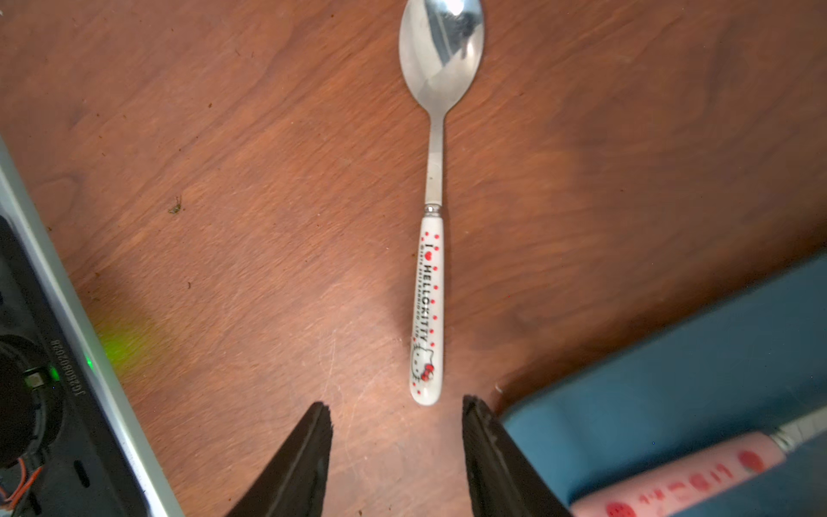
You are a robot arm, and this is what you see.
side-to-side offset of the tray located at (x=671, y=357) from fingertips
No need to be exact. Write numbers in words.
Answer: Eleven centimetres right.
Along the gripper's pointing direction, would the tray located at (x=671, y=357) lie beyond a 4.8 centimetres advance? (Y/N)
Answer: N.
